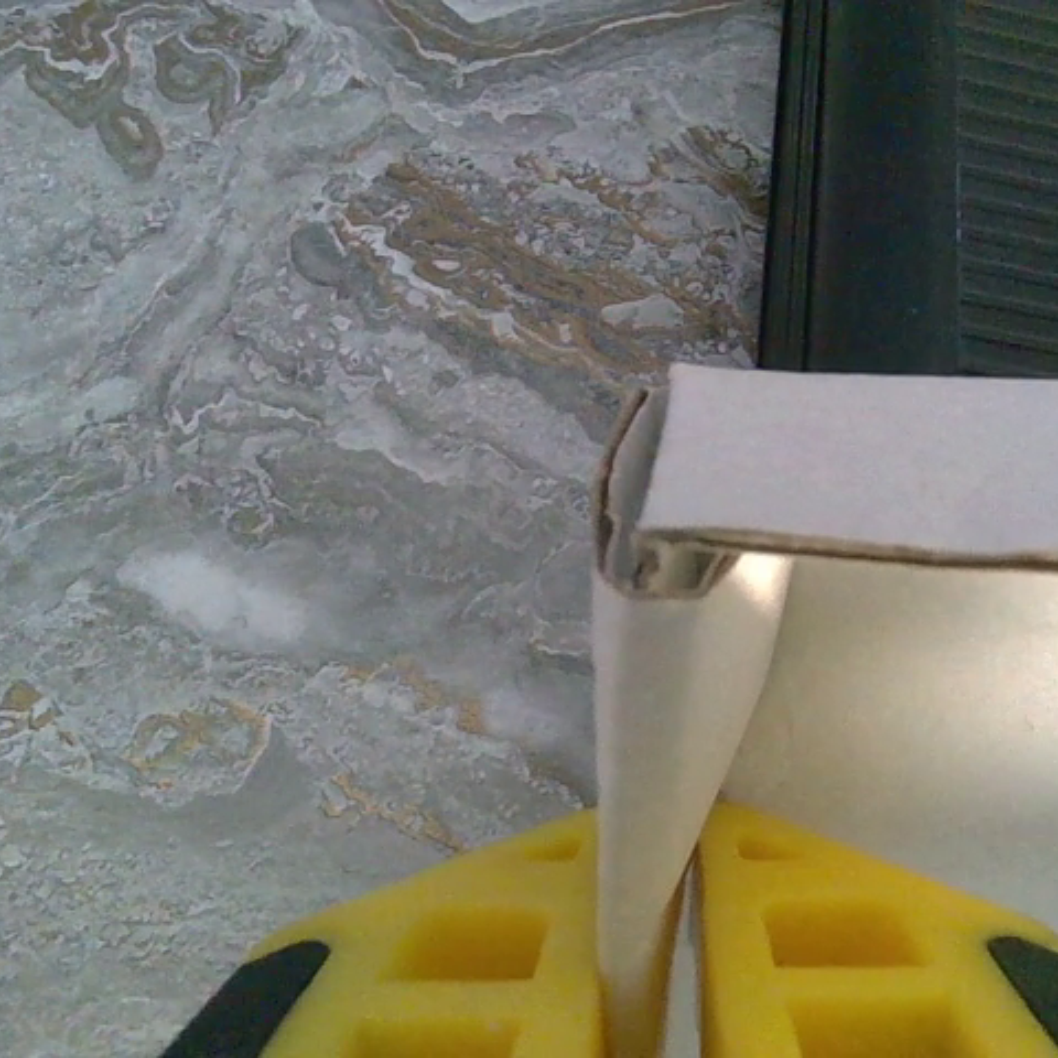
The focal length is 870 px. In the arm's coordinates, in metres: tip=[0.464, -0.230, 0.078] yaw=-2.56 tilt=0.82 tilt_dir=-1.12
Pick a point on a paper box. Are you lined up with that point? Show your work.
Paper box: at (984, 463)
Spot straight below the gripper: (608, 856)
Gap right in the picture: about 0.015 m
Gap up in the picture: about 0.024 m
Picture right, in the arm's axes = (cos(yaw), sin(yaw)) = (cos(-2.56), sin(-2.56)) = (-0.836, -0.549)
Picture up, in the arm's axes = (-sin(yaw), cos(yaw)) = (0.549, -0.836)
Move = gap right * picture right + gap up * picture up = 0.015 * (-0.836, -0.549) + 0.024 * (0.549, -0.836) = (0.001, -0.028) m
Goal = tip + move = (0.464, -0.230) + (0.001, -0.028) = (0.465, -0.258) m
Distance to move = sqrt(0.001^2 + (-0.028)^2) = 0.028 m
Lined up (within 0.02 m)? 0.028 >= 0.02, so no
